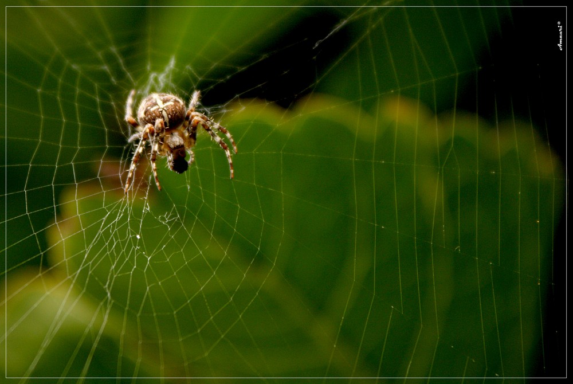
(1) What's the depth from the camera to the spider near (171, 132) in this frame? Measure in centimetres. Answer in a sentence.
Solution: The range from the camera to the spider near (171, 132) is 10.2 cm.
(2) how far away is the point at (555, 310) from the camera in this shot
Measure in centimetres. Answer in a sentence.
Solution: From where the picture was taken, the point at (555, 310) is about 7.2 cm away.
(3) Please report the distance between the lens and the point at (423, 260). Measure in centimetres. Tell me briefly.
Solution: The point at (423, 260) sits 6.8 cm from the camera.
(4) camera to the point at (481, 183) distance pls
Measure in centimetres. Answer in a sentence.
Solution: The camera is separated from the point at (481, 183) by 7.0 cm.
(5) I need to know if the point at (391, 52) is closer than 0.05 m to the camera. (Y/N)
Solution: N.
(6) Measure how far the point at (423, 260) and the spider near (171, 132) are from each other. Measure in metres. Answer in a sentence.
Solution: The direct distance between the point at (423, 260) and the spider near (171, 132) works out to 0.054 m.
